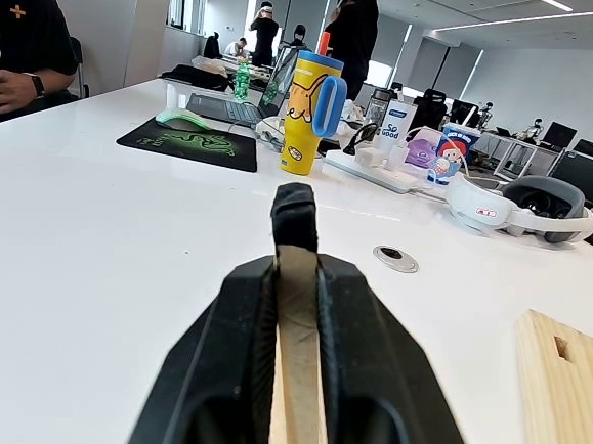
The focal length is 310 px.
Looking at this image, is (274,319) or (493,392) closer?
(274,319)

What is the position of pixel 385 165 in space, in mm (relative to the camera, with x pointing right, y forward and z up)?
(215, 762, 136)

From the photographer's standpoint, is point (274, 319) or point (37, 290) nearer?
point (274, 319)

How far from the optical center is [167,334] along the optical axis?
207 mm

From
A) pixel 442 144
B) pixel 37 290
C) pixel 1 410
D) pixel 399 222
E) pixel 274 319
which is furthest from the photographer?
pixel 442 144

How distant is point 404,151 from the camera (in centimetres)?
73.9

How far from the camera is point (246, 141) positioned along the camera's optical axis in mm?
767

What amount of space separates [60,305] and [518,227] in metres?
0.714

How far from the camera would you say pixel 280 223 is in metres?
0.088

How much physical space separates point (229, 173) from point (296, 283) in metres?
0.480

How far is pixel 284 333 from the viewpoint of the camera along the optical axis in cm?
9.0

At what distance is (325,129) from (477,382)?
17.95 inches

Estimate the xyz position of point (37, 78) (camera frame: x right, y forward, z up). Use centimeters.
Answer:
(-69.7, 85.1, 38.6)

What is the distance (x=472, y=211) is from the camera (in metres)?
0.583

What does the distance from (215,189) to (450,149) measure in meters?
0.674

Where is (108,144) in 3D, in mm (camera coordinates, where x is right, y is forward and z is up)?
(-309, 516, 126)

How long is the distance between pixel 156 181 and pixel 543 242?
2.347 ft

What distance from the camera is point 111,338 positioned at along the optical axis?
7.64 inches

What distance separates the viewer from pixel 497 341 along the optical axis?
11.56 inches

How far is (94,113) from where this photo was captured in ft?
2.262

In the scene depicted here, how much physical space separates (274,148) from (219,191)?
1.202 feet

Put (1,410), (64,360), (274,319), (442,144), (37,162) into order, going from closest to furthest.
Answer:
(274,319) < (1,410) < (64,360) < (37,162) < (442,144)

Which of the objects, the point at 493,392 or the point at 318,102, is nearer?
the point at 493,392
